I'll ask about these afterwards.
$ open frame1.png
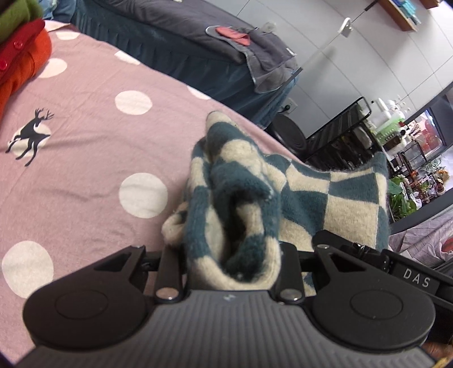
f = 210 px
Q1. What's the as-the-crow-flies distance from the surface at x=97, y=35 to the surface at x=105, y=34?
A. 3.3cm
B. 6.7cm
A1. B

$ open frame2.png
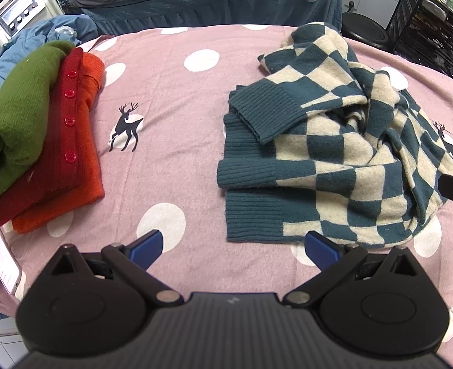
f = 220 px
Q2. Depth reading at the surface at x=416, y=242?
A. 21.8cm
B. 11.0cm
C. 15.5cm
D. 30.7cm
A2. A

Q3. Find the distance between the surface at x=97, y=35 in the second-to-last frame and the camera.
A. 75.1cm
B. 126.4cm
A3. A

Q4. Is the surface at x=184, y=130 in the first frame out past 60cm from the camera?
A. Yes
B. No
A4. B

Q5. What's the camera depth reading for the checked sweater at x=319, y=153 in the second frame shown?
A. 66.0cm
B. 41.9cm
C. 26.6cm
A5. C

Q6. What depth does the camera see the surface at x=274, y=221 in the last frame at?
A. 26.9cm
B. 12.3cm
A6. A

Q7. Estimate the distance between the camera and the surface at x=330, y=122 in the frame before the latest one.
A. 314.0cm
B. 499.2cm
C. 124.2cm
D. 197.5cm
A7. C

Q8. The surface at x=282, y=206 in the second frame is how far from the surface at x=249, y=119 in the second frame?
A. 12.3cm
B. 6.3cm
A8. A

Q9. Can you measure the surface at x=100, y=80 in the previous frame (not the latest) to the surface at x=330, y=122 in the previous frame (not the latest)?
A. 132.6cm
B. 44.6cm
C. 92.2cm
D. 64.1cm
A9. A

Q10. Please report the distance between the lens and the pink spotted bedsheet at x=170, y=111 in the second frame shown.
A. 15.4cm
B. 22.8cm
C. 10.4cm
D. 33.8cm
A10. D

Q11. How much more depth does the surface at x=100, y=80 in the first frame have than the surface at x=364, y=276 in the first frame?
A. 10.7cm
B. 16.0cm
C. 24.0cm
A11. C

